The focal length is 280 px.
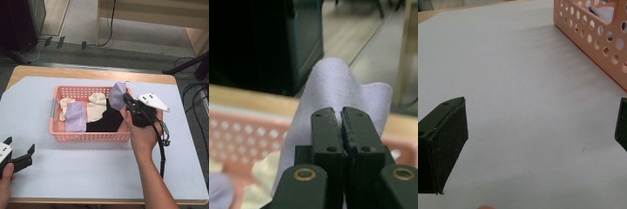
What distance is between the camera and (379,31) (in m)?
2.92

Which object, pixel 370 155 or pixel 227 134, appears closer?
pixel 370 155

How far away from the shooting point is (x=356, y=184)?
7.8 cm

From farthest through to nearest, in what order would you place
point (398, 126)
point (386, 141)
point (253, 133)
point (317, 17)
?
point (317, 17) → point (398, 126) → point (253, 133) → point (386, 141)

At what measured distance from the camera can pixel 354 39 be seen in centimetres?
276.2

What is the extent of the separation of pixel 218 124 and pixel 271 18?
4.091 ft

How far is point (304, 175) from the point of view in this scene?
0.07m

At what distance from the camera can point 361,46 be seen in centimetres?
260.8

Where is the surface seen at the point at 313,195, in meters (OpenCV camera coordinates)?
(0.000, 0.021, 0.062)

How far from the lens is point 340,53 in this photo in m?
2.49

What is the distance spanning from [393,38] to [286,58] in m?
1.50

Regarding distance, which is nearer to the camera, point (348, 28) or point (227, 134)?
point (227, 134)

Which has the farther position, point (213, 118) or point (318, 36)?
point (318, 36)

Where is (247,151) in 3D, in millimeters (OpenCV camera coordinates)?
(-73, 53, 307)

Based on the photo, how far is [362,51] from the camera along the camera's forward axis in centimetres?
248.5

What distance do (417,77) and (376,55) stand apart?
80.2cm

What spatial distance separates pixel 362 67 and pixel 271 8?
99.3 cm

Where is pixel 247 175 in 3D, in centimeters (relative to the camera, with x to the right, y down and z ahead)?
(-7.7, 8.3, 32.0)

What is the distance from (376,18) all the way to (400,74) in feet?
6.55

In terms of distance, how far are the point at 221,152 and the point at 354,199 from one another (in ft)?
0.90

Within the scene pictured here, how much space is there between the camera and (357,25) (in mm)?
3159

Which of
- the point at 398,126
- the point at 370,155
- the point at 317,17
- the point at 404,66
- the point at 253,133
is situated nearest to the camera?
the point at 370,155

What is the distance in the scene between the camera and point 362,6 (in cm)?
390.0
